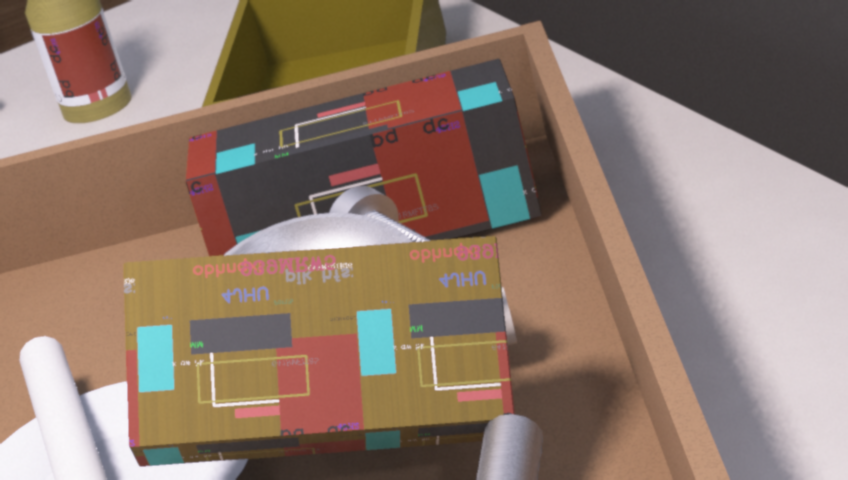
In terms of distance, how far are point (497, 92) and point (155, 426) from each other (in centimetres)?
33.3

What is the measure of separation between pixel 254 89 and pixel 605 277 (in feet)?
1.445

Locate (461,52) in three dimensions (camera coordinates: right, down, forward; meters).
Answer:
(0.023, -0.116, 1.188)

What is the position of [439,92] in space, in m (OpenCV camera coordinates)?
(0.009, -0.087, 1.126)

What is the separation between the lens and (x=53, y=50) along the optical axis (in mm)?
1385

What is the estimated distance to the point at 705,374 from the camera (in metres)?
0.963

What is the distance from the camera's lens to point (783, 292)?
3.315 ft

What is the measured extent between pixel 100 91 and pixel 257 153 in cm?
33.2

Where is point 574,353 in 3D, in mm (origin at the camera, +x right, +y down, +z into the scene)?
(79, 59, 1000)

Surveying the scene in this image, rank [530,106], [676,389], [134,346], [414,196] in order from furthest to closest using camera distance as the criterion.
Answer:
1. [530,106]
2. [414,196]
3. [134,346]
4. [676,389]

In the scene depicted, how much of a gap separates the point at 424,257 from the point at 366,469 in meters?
0.122

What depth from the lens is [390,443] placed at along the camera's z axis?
898mm

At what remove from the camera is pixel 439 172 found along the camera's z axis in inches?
43.51

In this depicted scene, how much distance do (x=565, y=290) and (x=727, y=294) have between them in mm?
91

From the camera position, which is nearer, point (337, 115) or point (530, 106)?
point (337, 115)

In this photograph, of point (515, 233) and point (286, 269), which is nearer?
point (286, 269)

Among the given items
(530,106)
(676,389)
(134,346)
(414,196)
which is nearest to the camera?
(676,389)

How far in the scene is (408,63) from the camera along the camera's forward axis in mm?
1188

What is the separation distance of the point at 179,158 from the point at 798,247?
395 mm

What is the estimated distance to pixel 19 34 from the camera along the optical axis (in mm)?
3774

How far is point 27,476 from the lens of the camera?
3.292 feet

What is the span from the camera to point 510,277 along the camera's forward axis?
108.1cm
